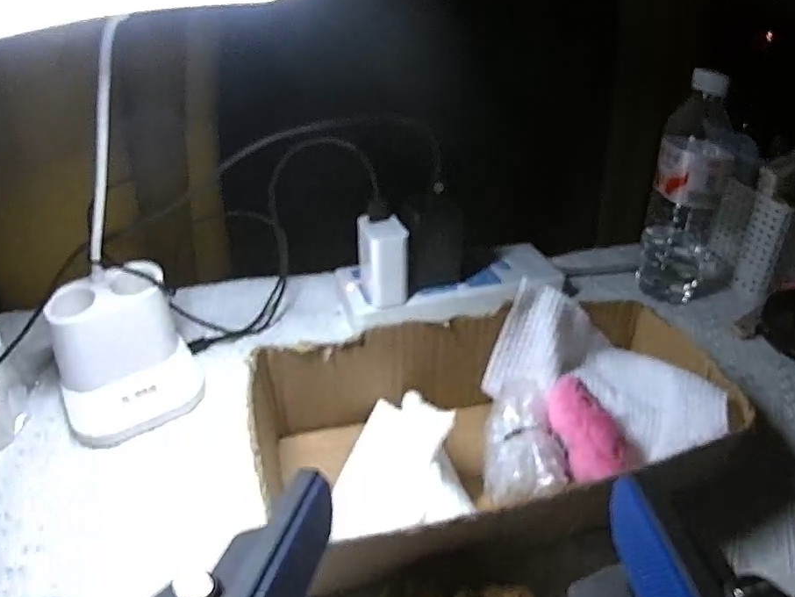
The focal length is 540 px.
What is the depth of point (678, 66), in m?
0.92
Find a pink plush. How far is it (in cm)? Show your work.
Pixel: (595, 447)
Endpoints: (560, 438), (611, 416)
Apparent size = √((611 − 560)² + (438 − 416)²) = 56 px
Real size ≈ 3.0 cm
Distance from the camera = focal length × real size ÷ apparent size = 540 × 3.0 ÷ 56 = 28.9 cm
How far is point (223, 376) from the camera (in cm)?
35.7
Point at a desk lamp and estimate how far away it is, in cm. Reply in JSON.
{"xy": [127, 371], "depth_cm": 31.8}
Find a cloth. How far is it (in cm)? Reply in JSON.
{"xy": [669, 411], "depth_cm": 29.9}
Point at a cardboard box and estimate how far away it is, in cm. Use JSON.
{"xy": [312, 395], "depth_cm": 30.3}
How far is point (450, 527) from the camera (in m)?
0.21
